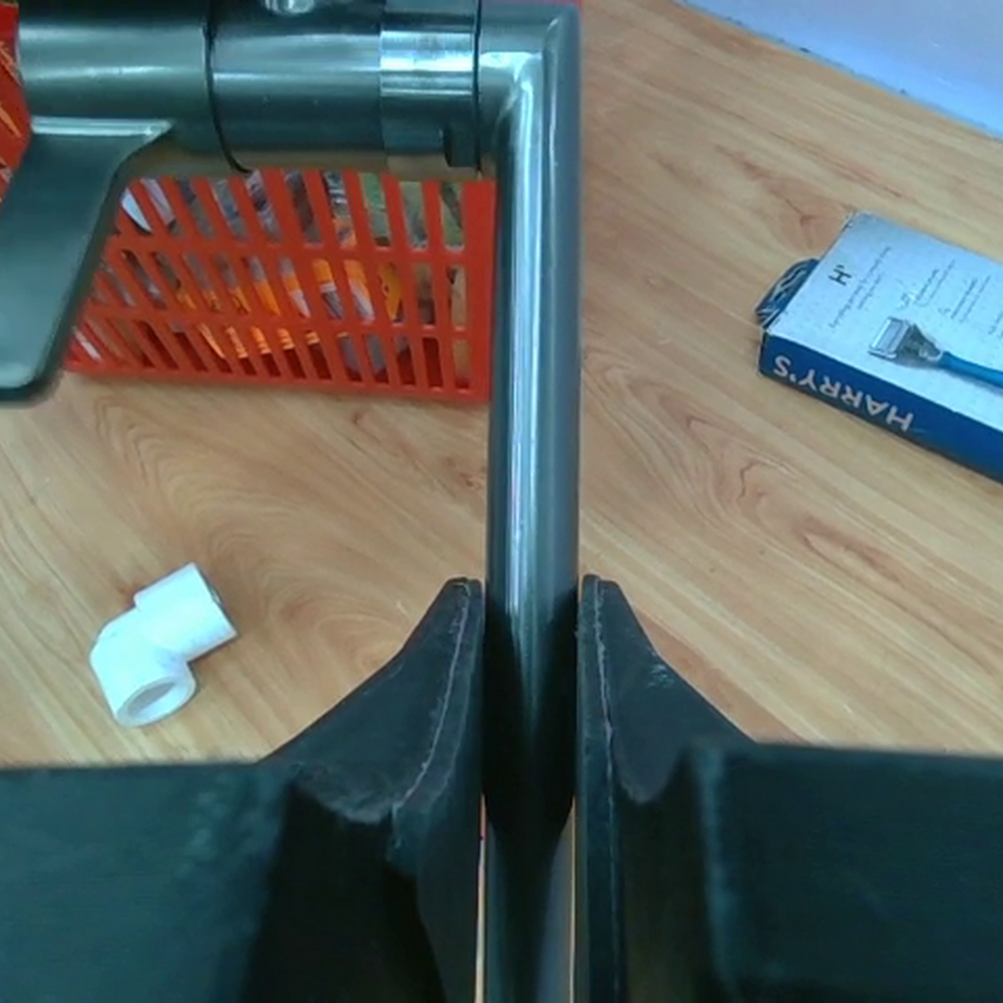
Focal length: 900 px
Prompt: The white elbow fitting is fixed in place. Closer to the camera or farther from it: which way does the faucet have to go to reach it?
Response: Farther.

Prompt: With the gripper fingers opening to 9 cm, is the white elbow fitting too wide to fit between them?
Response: No.

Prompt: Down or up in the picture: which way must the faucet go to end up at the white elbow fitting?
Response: Down.

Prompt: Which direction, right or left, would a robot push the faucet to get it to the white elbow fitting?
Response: Left.

